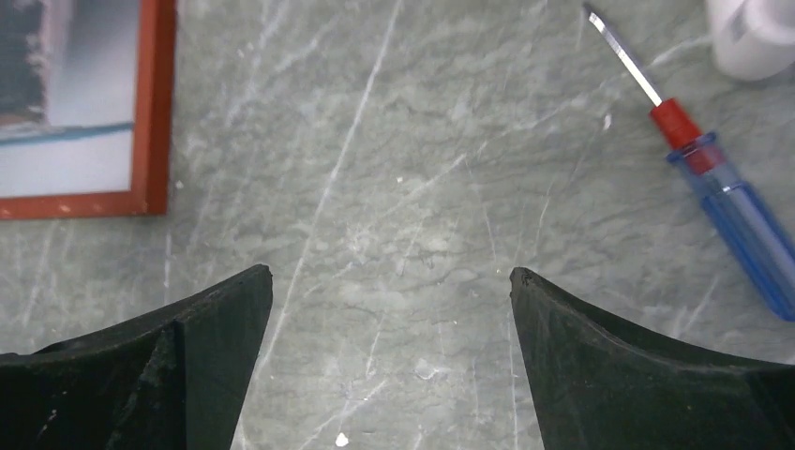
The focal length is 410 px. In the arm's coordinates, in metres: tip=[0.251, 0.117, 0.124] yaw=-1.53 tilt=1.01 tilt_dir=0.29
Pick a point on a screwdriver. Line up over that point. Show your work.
Screwdriver: pixel (752, 232)
Spot straight below the gripper: (465, 269)
Gap right in the image ~ 0.142 m
Gap up in the image ~ 0.018 m
Image right, in the arm's axes = (cos(yaw), sin(yaw)) = (cos(-1.53), sin(-1.53)) = (0.041, -0.999)
Image up, in the arm's axes = (-sin(yaw), cos(yaw)) = (0.999, 0.041)
Move = gap right * image right + gap up * image up = 0.142 * (0.041, -0.999) + 0.018 * (0.999, 0.041) = (0.024, -0.141) m
Target = tip + move = (0.251, 0.117) + (0.024, -0.141) = (0.275, -0.024) m
Length of the move = sqrt(0.024**2 + (-0.141)**2) = 0.143 m
Lined up already (within 0.02 m)? 0.143 >= 0.02, so no
